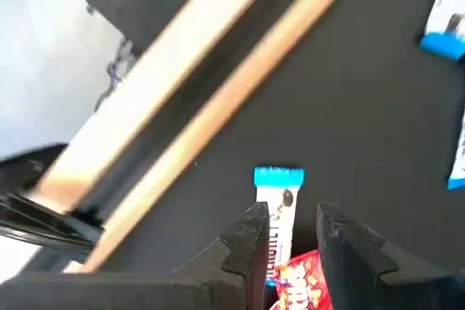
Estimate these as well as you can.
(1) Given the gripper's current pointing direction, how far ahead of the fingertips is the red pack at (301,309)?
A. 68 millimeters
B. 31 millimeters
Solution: A. 68 millimeters
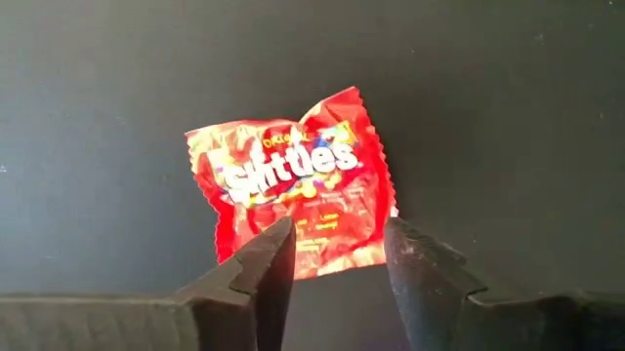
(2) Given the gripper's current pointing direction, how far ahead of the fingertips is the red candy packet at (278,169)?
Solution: 22 millimeters.
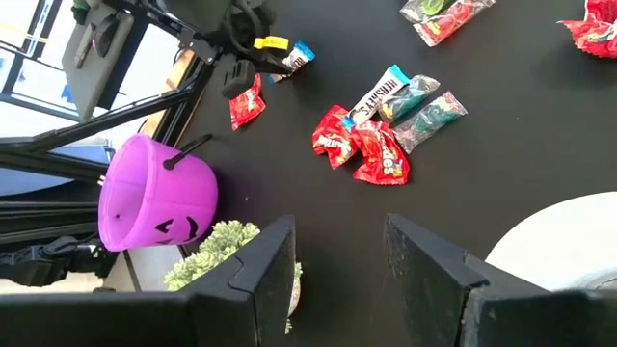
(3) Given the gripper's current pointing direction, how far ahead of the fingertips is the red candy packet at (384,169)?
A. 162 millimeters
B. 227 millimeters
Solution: B. 227 millimeters
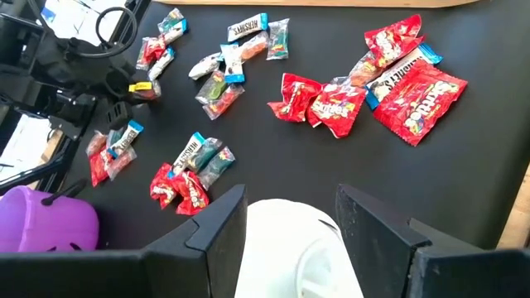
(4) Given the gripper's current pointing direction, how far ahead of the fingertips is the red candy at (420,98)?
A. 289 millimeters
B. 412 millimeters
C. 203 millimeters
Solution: C. 203 millimeters
